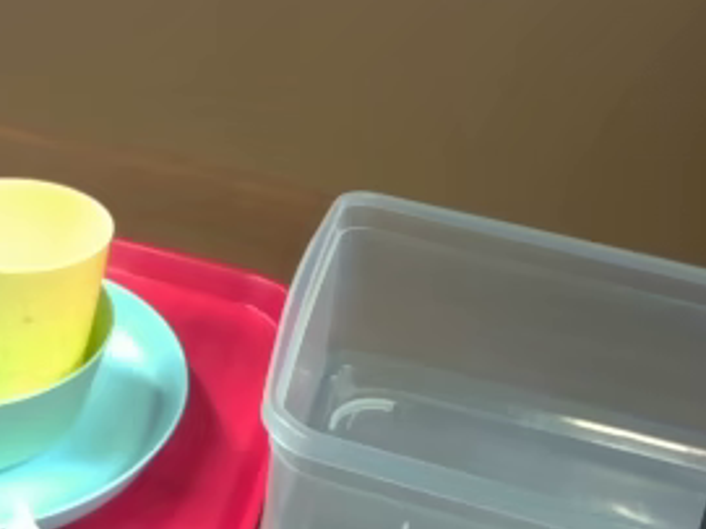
i need the depth for the spot at [600, 212]
Answer in a sentence.
=> The range from the camera to the spot at [600, 212] is 62.5 cm.
Compared with the spot at [113, 48], is the spot at [3, 342] farther from the camera? Write 1 for yes and 0 for no.
=> 0
In this photo, does the spot at [272, 181] lie less than 81 cm from the point the shot was taken from? Write 1 for yes and 0 for no.
=> 1
Could you estimate how far the spot at [306, 191] is from the camera? Answer in a sentence.
=> The spot at [306, 191] appears at a camera distance of 63.3 cm.
What distance separates the spot at [121, 123] from the camera? Answer in a sentence.
=> Measured from the camera, the spot at [121, 123] is 63.1 cm away.
I'd like the distance from the camera to the spot at [303, 126]. Answer in a sentence.
=> The spot at [303, 126] appears at a camera distance of 61.7 cm.
